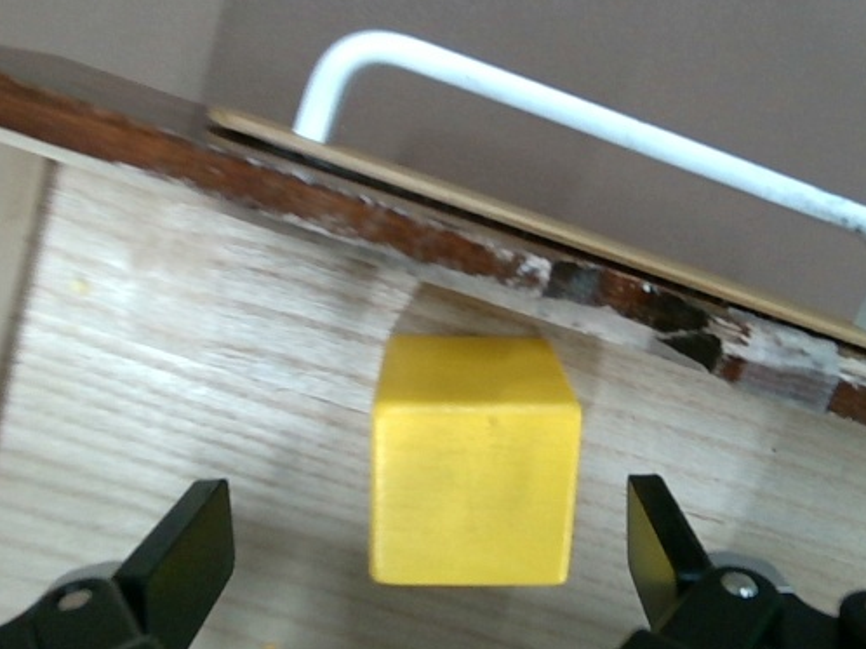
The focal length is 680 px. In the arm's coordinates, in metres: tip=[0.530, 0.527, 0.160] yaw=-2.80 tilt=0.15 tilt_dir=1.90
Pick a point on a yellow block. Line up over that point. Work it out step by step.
Yellow block: pixel (475, 414)
Going straight down, the gripper lands at: (429, 489)
Offset right in the picture ≈ 0.012 m
Offset up in the picture ≈ 0.023 m
Picture right, in the arm's axes = (cos(yaw), sin(yaw)) = (cos(-2.80), sin(-2.80)) = (-0.942, -0.335)
Picture up, in the arm's axes = (-sin(yaw), cos(yaw)) = (0.335, -0.942)
Move = offset right * picture right + offset up * picture up = 0.012 * (-0.942, -0.335) + 0.023 * (0.335, -0.942) = (-0.004, -0.026) m
Target = tip + move = (0.530, 0.527) + (-0.004, -0.026) = (0.526, 0.501) m
Length of the move = sqrt((-0.004)^2 + (-0.026)^2) = 0.026 m
Lined up to begin with (within 0.02 m)? 0.026 >= 0.02, so no
